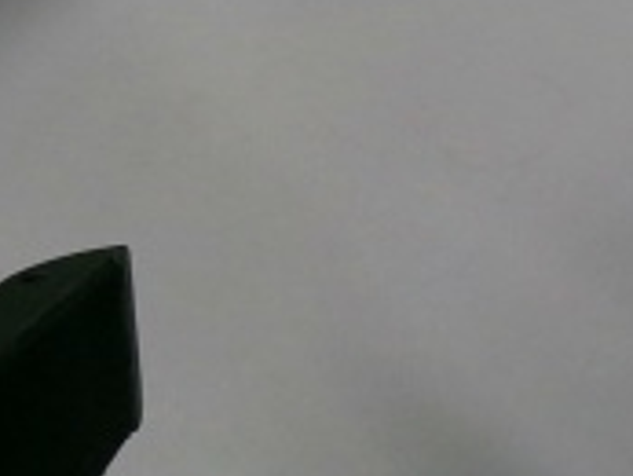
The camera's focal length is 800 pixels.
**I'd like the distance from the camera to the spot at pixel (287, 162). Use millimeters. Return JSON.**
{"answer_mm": 249}

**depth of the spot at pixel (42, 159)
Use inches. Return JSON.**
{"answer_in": 11.7}

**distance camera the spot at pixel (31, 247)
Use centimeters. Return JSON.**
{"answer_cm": 27.1}

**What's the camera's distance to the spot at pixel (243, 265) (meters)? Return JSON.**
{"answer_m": 0.230}

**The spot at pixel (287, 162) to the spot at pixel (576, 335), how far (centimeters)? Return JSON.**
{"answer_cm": 10.9}

